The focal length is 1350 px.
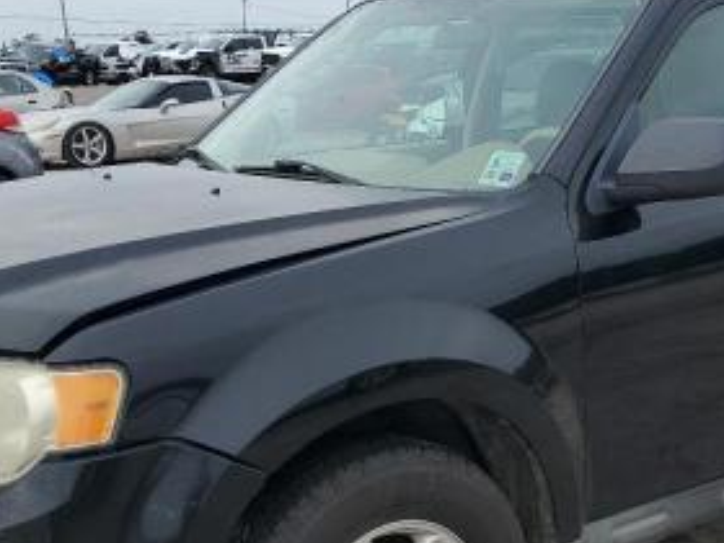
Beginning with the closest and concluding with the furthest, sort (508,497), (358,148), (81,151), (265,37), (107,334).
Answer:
(107,334) < (508,497) < (358,148) < (81,151) < (265,37)

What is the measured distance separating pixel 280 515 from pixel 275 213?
2.45ft

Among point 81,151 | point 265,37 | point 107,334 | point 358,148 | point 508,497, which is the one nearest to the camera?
point 107,334

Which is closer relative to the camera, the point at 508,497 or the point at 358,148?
the point at 508,497

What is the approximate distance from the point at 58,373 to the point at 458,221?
1.00 metres

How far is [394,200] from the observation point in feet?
10.5

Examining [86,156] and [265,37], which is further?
[265,37]

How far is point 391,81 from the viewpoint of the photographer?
3906 mm

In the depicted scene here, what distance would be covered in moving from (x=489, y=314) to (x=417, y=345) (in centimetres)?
24

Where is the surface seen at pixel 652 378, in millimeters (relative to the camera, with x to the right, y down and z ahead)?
(719, 264, 3296)

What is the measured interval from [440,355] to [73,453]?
0.78 meters

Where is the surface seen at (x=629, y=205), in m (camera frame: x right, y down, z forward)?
(0.64, -0.16, 3.22)

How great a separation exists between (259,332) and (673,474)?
1.33 meters

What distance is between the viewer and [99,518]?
8.07ft

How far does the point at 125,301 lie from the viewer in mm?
2556

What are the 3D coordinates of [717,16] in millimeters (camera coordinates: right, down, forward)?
(943, -674, 3595)

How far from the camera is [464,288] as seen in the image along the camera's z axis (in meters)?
2.93

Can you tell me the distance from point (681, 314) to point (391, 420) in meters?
0.86

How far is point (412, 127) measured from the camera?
12.1ft

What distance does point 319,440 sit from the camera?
2.79 metres

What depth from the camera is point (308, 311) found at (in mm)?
2698

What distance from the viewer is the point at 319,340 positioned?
2.68 meters

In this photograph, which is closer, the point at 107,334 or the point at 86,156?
the point at 107,334
